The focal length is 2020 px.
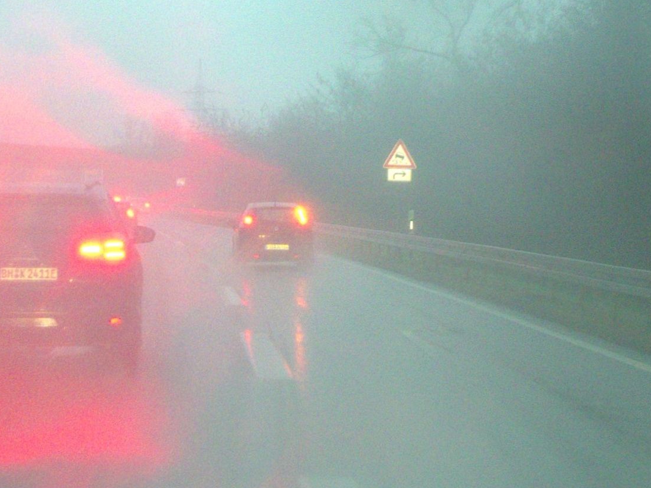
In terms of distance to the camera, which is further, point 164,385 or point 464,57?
point 464,57

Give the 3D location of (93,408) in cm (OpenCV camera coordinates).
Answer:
(-181, 128, 1584)

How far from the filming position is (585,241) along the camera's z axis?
5028 cm

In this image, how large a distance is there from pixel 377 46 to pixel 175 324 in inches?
1371

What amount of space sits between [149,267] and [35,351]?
1.10 m

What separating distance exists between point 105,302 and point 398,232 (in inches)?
1368

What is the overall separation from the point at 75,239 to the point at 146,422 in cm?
153

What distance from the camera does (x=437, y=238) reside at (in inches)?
1988

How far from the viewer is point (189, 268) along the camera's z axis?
1607 cm

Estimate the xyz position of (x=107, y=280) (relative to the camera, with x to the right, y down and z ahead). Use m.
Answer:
(-1.72, 0.29, 15.92)

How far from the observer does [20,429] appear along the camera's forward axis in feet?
51.9

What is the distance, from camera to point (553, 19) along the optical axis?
50.0 meters

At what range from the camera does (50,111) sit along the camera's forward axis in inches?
624

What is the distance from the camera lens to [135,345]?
52.5ft

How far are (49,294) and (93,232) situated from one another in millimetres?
598

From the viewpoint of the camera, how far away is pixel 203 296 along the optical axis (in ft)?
52.5

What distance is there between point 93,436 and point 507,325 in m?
35.0

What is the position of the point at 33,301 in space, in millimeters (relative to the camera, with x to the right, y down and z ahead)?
(-2280, 451, 15824)

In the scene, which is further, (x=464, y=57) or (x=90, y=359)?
(x=464, y=57)

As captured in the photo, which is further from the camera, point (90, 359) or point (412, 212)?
point (412, 212)

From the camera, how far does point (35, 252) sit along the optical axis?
51.9 feet
